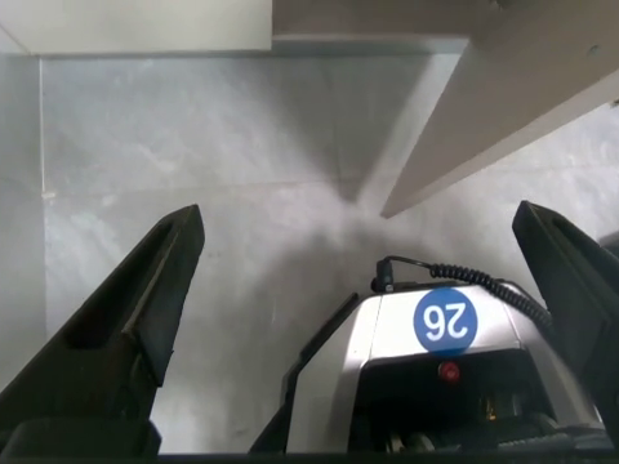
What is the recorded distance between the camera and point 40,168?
0.801 meters

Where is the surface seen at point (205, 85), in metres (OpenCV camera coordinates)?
(-0.211, -0.297, 0.867)

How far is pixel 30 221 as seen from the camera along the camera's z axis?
2.515ft

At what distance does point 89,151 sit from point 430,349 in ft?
2.376

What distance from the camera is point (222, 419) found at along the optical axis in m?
0.847

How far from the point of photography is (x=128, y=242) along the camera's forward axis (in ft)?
2.734

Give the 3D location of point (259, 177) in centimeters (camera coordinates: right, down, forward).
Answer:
(-10.1, -11.2, 86.8)

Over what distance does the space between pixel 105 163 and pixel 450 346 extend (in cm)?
71.4

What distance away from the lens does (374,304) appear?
590 millimetres

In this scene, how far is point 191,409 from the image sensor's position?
33.19 inches

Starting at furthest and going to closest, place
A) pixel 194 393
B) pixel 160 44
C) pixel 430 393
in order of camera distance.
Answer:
pixel 194 393
pixel 160 44
pixel 430 393

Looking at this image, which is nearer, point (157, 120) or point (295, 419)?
point (295, 419)

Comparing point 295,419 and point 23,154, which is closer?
point 295,419

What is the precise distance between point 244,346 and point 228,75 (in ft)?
1.814

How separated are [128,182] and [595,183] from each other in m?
1.022

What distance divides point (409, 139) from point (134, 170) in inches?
22.32

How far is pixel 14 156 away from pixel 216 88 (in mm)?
375

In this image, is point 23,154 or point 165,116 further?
point 165,116

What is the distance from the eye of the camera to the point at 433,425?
0.577 meters

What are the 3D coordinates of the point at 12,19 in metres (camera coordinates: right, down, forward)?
(-0.441, -0.315, 0.643)

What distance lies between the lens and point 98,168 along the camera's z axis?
837 mm

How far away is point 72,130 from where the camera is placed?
83.4cm

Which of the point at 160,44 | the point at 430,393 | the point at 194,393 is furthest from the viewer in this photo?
the point at 194,393
